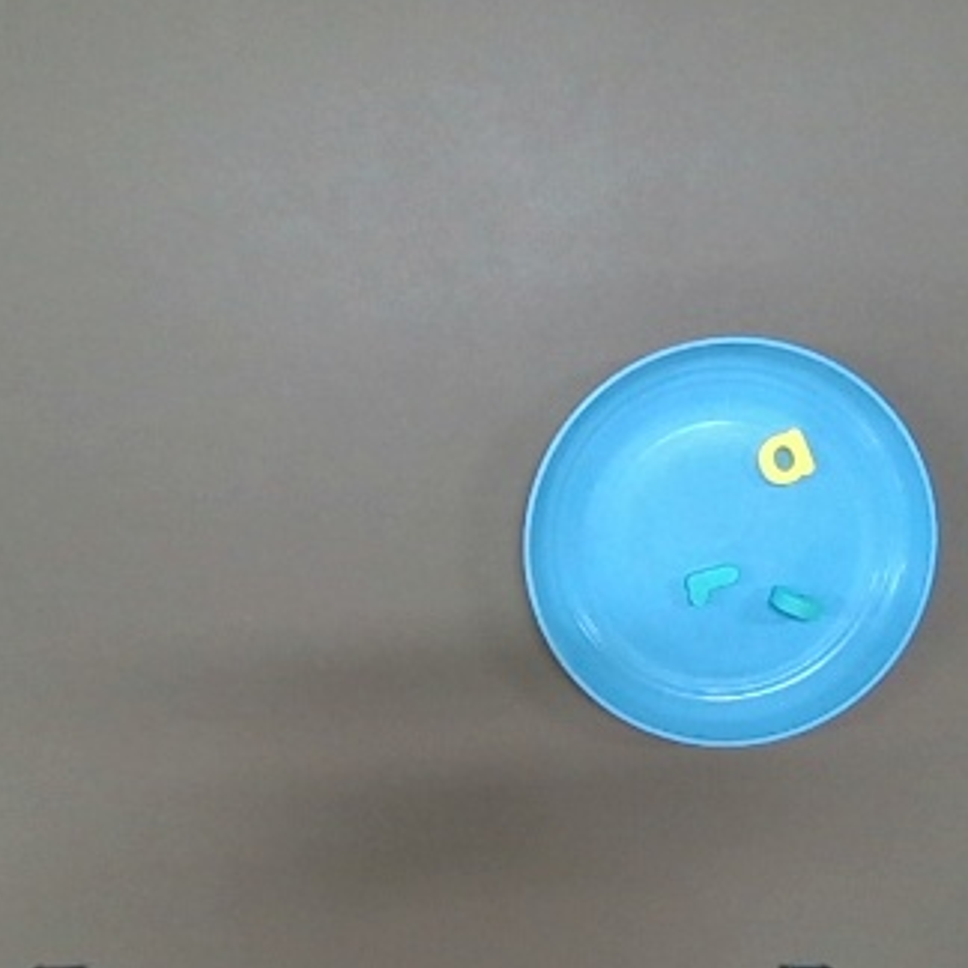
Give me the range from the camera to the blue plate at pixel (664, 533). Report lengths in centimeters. 56.7
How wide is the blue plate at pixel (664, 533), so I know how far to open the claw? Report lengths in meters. 0.198
